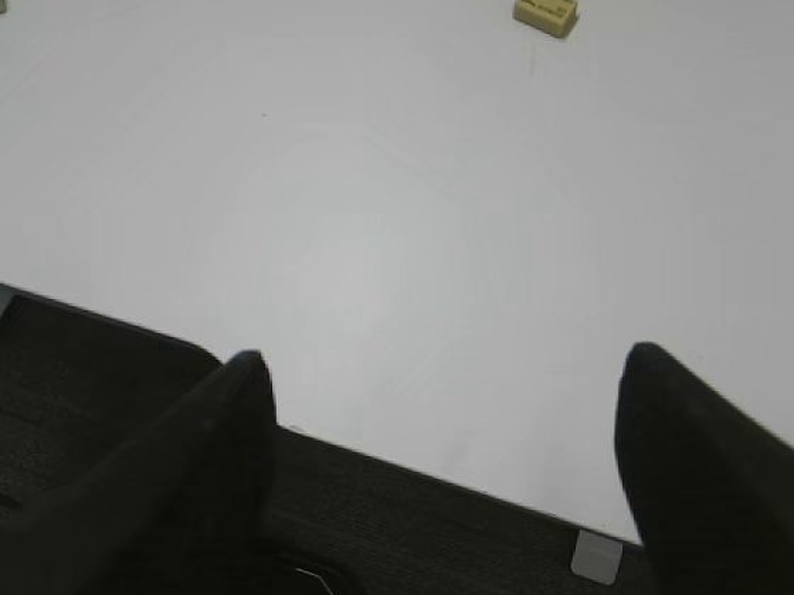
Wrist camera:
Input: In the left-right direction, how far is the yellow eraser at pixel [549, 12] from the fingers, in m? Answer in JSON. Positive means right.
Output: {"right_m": 0.06}
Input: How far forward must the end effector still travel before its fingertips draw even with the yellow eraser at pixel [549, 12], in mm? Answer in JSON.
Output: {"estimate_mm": 314}
